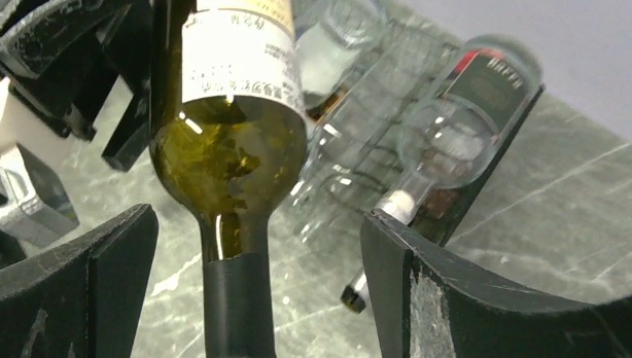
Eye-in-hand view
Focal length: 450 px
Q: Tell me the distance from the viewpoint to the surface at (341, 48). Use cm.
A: 55.7 centimetres, roughly.
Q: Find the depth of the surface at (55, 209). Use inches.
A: I'd estimate 8.2 inches.
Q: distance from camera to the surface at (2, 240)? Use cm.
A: Maybe 56.4 centimetres.
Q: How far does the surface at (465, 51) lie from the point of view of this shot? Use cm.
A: That's 47.2 centimetres.
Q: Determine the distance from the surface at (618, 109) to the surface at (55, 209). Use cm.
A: Around 67.6 centimetres.
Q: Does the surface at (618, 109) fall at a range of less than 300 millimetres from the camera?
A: No
